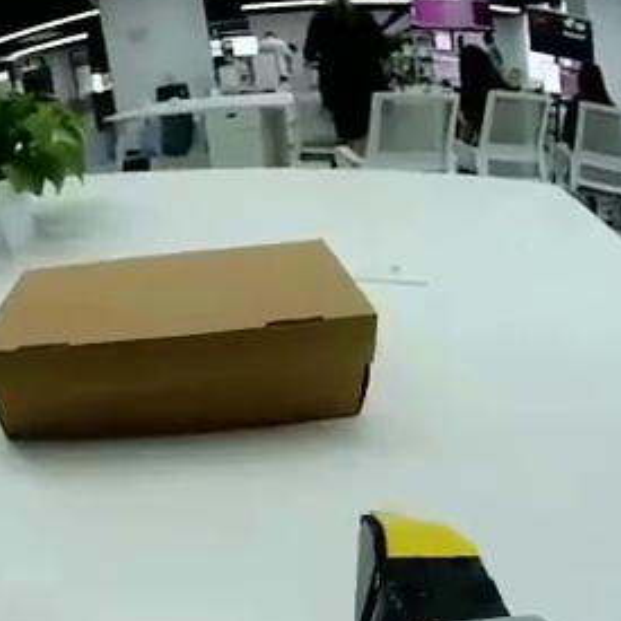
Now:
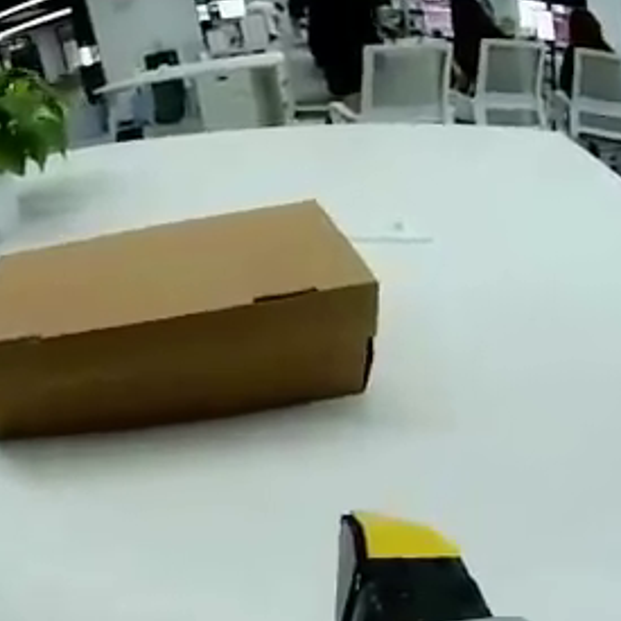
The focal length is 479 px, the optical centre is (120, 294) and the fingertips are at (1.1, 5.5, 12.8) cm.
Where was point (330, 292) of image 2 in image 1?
[335, 321]
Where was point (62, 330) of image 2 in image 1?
[87, 340]
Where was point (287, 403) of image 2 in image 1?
[286, 421]
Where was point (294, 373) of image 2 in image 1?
[297, 394]
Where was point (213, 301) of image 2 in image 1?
[228, 323]
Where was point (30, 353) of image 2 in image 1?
[56, 359]
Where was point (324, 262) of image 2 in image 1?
[329, 295]
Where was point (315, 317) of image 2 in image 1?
[318, 343]
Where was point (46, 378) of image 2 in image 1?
[67, 384]
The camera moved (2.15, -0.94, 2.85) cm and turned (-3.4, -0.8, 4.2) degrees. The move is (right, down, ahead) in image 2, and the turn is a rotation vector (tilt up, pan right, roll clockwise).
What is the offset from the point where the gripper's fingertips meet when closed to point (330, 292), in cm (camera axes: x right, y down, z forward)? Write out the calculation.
Match in image 1: (335, 321)
Lens distortion: large, but it has little effect on this depth
With the camera's turn undone = (335, 321) rotated by (3.4, 0.8, -4.2) degrees = (343, 277)
Disparity in y = 277 − 292 = -15 px
Pixels from centre = 277 − 294 = -17 px
Depth = (focal length × move down − pixels from centre × move ahead) ÷ disparity = (479 × (-0.94) − (-17) × 2.85) ÷ (-15) = (-450.26 − (-48.45)) ÷ (-15) = -401.81 ÷ (-15) = 26.8 cm
Right of the camera ≈ 12.6 cm
Down from the camera ≈ -0.1 cm
Offset = (right, down, depth) − fingertips = (12.6, -0.1, 26.8) − (1.1, 5.5, 12.8) = (11.5, -5.6, 14.0) cm
Between the fingers? no
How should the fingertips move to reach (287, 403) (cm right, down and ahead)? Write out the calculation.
Match in image 1: (286, 421)
Lens distortion: too large to triangulate
Estimated depth ≈ 31.6 cm
Right of the camera ≈ 11.7 cm
Down from the camera ≈ 7.6 cm
Offset = (right, down, depth) − fingertips = (11.7, 7.6, 31.6) − (1.1, 5.5, 12.8) = (10.6, 2.1, 18.8) cm
Between the fingers? no
